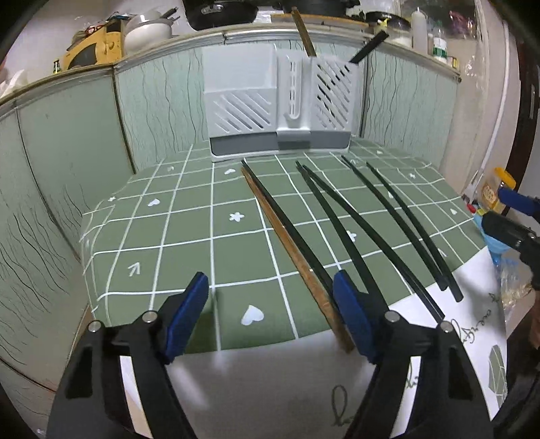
* **camera range to pixel (418, 207):** 21.5 cm
* **pixel (185, 105) range from camera:** 58.3 cm
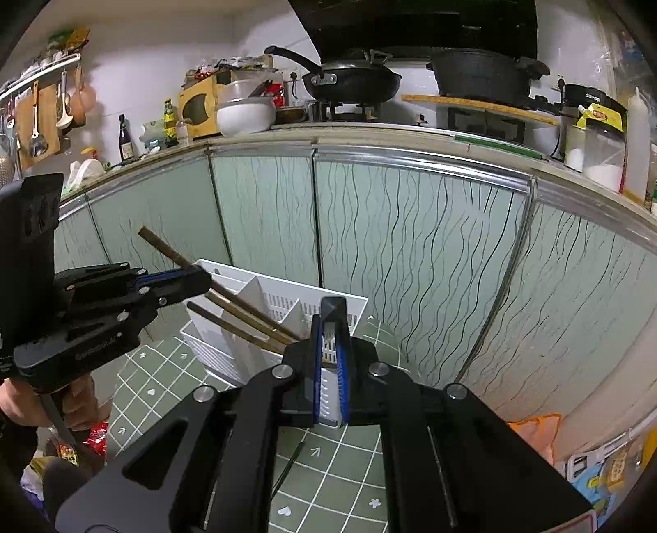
* **camera range to pixel (193, 72):** 84.1 cm
* **pixel (192, 145) range from camera:** 68.9 cm
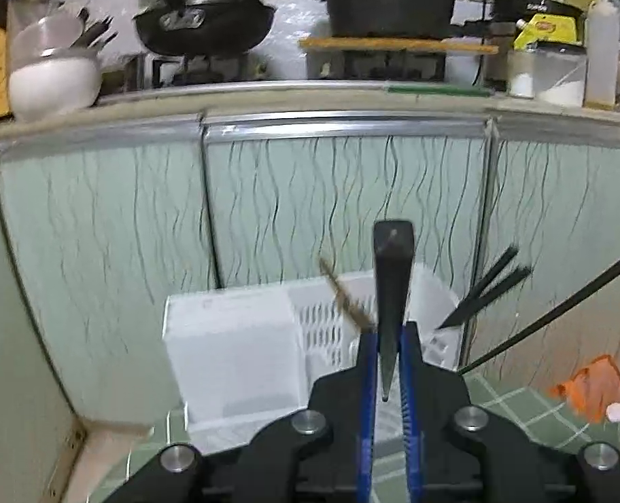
* **camera range to pixel (272, 67):** 110.1 cm
* **pixel (172, 239) range from camera:** 67.9 cm
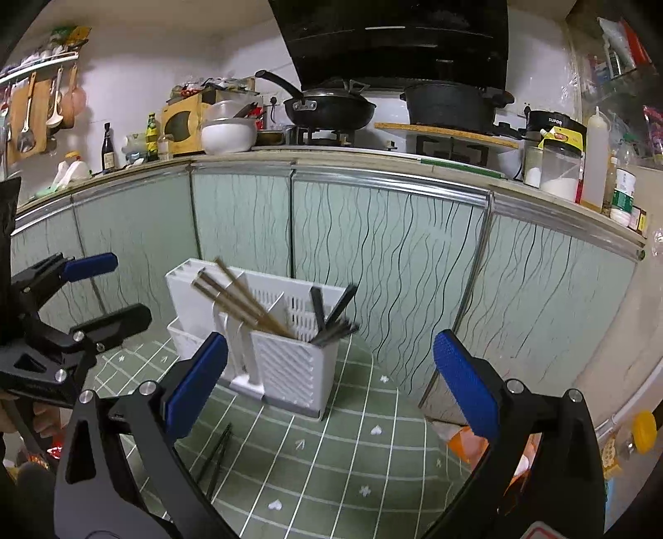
* **camera range to pixel (233, 89):** 89.4 cm
* **pixel (480, 215) range from camera:** 42.1 cm
